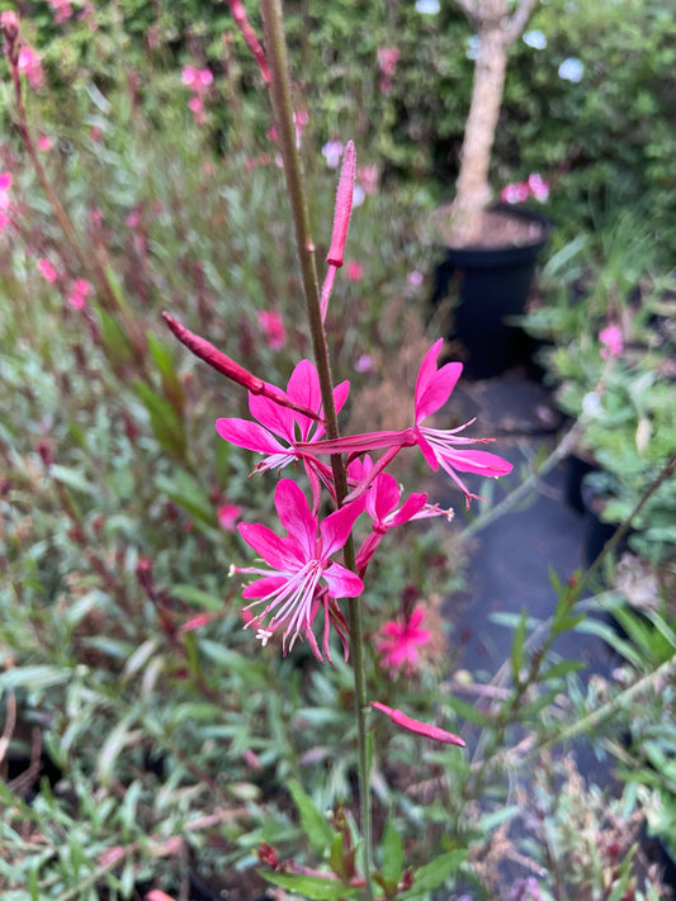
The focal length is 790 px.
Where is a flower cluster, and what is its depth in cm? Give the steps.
Position in the image: (346, 487)
Opposite edges: (341, 147), (372, 705)
Apparent size = √((372 − 341)² + (705 − 147)²) = 559 px
Real size ≈ 9.7 cm
Depth = focal length × real size ÷ apparent size = 790 × 9.7 ÷ 559 = 13.7 cm
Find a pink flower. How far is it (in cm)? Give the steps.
Position in the image: (424, 435)
Opposite edges: (297, 447), (490, 440)
Apparent size = √((490 − 297)² + (447 − 440)²) = 193 px
Real size ≈ 3.3 cm
Depth = focal length × real size ÷ apparent size = 790 × 3.3 ÷ 193 = 13.5 cm
